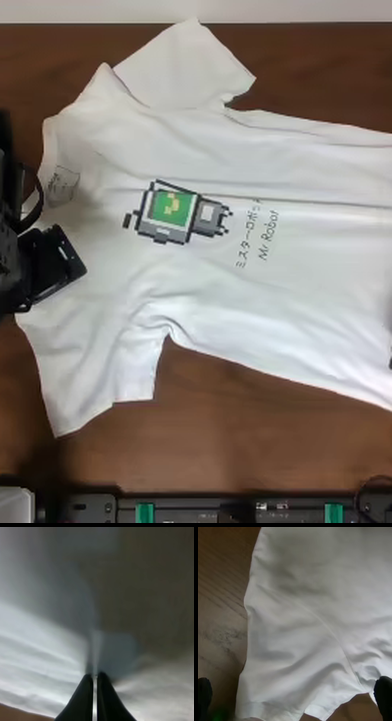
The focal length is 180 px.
How far to the left or right of where the gripper is pointing is the sleeve seen at (298, 667)? Right 0.006 meters.
